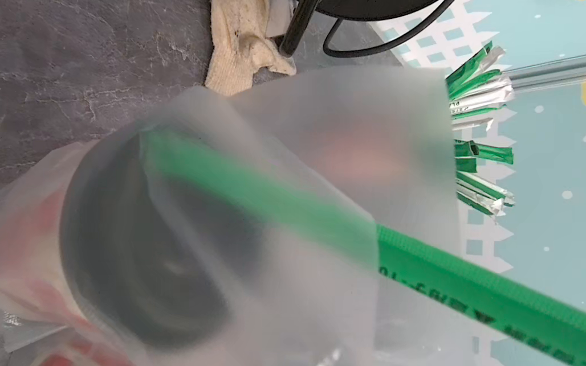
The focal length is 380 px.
How far is the surface at (57, 42) from where the picture was taken (centimetres)? Return JSON.

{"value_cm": 26.8}

In this picture, how far from the camera is the surface at (138, 5) (centimetres)? Return JSON.

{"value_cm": 32.3}

The surface at (138, 5) from the surface at (165, 89), distance (centimetres)? Return JSON.

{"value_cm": 6.9}

Give me the direct distance from the surface at (283, 52) to the surface at (463, 53). [centimetres] Return JSON.

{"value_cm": 52.2}

Tell me how far into the scene the surface at (463, 53) sits, measured from the camera. [centimetres] Return JSON.

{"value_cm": 82.5}

Judging from the image, how far is the surface at (57, 42) from the surface at (476, 105) (centimetres)? Return JSON.

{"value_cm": 48.4}

